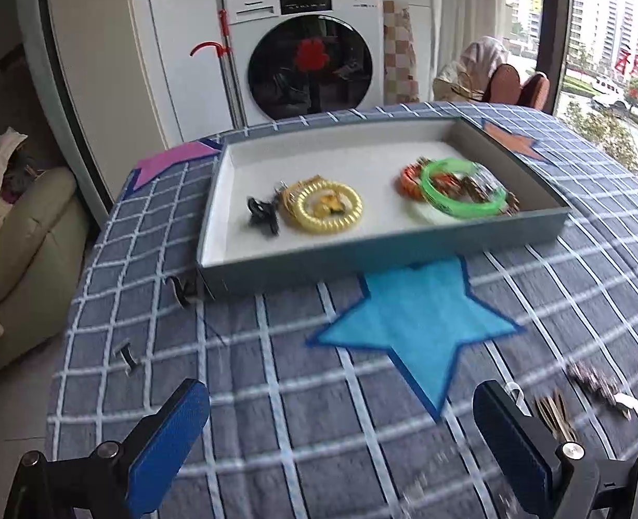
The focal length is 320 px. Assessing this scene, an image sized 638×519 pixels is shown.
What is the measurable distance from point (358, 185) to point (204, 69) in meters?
1.091

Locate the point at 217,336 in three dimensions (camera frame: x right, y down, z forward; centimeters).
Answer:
(-6.6, 4.8, 19.5)

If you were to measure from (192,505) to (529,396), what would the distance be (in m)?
0.194

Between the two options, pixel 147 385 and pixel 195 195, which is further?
pixel 195 195

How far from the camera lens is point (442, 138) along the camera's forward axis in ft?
1.211

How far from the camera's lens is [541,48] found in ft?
2.529

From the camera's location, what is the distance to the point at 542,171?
1.038 ft

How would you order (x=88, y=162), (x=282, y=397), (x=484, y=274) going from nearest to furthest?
(x=282, y=397) → (x=484, y=274) → (x=88, y=162)

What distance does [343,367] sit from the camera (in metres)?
0.172

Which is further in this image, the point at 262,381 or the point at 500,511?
the point at 262,381

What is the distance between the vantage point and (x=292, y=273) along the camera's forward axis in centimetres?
20.6

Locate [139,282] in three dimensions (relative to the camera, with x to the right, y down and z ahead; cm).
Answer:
(-15.5, 1.7, 24.4)

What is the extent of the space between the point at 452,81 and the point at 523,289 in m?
0.980

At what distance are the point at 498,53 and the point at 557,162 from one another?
75.3cm

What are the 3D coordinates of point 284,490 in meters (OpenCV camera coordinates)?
(-0.018, 0.109, 0.124)

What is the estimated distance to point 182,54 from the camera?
954mm

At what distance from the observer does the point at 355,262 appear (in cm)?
20.7

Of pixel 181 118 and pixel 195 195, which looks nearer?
pixel 195 195

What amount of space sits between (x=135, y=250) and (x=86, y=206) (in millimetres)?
990

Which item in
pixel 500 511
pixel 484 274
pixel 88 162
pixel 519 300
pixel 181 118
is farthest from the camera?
pixel 181 118

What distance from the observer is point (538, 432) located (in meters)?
0.062

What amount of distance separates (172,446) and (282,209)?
22.5cm

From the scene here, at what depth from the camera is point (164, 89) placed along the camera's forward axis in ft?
3.271
